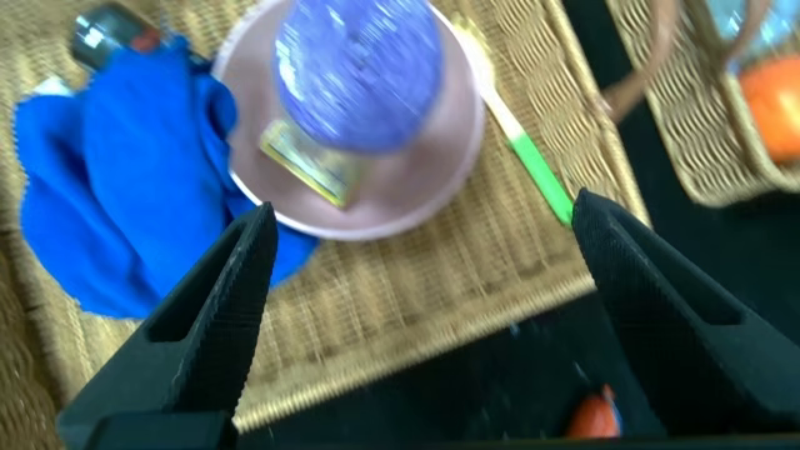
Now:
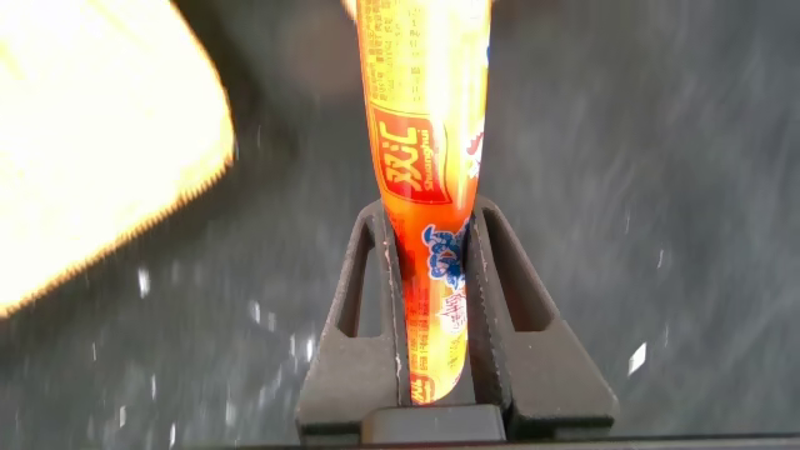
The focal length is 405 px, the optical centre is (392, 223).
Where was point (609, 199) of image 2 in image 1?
out of view
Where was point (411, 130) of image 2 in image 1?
out of view
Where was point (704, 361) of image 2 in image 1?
out of view
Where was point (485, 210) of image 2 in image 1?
on the gripper
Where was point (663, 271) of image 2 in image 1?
out of view
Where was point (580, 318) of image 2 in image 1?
out of view
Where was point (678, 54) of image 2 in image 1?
out of view
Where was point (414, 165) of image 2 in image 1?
out of view
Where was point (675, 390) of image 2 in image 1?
out of view
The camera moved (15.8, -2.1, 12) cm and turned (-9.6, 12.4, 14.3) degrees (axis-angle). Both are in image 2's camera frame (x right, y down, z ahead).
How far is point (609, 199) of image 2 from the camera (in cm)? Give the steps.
In image 1: out of view, so can't triangulate
Depth ~ 28.2 cm
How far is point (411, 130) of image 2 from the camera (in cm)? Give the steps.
In image 1: out of view, so can't triangulate
Depth ~ 9.0 cm
